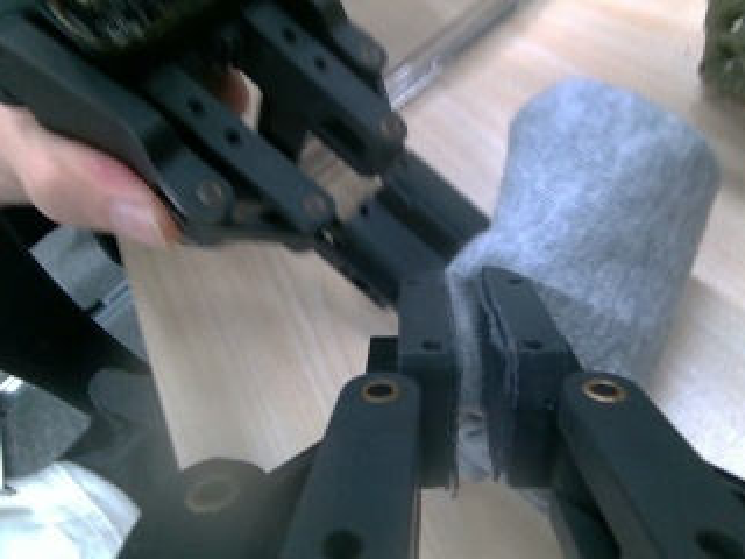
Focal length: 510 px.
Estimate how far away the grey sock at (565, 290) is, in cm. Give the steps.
Real size ≈ 4.1 cm
Endpoints: (461, 253), (667, 327)
Apparent size = √((667 - 461)² + (327 - 253)²) = 219 px
Depth = focal length · real size / apparent size = 510 · 4.1 / 219 = 9.5 cm
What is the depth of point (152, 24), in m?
0.108
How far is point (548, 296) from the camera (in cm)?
8.8
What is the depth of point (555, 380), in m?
0.071
